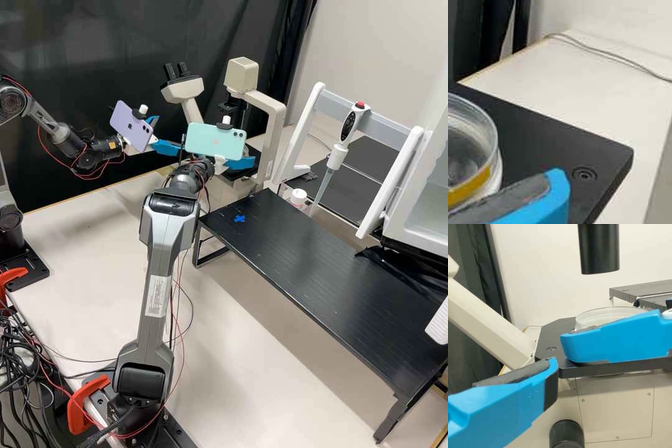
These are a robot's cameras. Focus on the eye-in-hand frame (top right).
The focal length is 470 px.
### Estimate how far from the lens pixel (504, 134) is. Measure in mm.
~264 mm

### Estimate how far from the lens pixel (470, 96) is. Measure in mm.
~298 mm

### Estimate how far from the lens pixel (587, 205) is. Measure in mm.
~218 mm

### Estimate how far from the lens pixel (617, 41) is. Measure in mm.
~961 mm

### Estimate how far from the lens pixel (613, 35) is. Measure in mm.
~962 mm

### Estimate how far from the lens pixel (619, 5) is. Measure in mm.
~934 mm

